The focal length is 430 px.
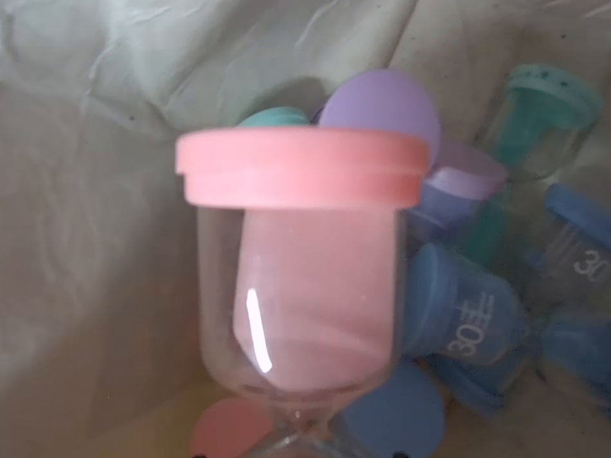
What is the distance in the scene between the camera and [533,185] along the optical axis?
22.0 centimetres

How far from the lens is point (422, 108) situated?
6.39 inches

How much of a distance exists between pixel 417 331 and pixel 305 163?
12.1 centimetres

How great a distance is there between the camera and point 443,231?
189 millimetres

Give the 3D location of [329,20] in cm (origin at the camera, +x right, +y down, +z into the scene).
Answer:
(1.1, -9.0, 20.5)

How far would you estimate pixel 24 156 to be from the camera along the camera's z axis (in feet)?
0.409

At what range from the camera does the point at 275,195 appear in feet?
0.225

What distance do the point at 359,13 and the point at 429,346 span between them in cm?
15.4

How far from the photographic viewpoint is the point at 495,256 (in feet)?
0.708

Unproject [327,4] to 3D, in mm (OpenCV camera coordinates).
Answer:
(9, -91, 192)

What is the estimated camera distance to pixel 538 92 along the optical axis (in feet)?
0.706

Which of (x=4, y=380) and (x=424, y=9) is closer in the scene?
(x=4, y=380)

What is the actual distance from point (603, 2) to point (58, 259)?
255 millimetres

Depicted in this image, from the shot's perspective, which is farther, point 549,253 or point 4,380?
point 549,253

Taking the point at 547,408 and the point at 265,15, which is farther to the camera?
the point at 547,408

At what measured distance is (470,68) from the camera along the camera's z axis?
0.793 ft

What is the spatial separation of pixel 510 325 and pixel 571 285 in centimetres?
4.4
